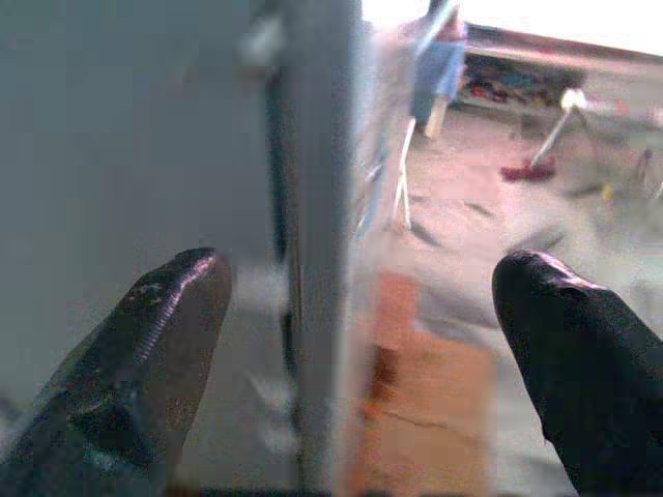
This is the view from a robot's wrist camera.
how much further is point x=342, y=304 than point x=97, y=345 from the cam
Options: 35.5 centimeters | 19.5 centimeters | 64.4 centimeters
19.5 centimeters
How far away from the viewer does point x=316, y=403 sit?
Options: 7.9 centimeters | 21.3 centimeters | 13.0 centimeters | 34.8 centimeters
34.8 centimeters
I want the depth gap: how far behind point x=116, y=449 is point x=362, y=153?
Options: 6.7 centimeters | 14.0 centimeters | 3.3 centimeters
14.0 centimeters
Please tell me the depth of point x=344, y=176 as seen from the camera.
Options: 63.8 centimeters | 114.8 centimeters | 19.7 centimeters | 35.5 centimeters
19.7 centimeters
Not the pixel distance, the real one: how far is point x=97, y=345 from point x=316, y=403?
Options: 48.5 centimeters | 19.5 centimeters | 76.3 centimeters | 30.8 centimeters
30.8 centimeters
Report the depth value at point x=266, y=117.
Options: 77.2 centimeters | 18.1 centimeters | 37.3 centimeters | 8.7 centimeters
18.1 centimeters
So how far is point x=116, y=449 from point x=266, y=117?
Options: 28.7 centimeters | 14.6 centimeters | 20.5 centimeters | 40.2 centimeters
14.6 centimeters
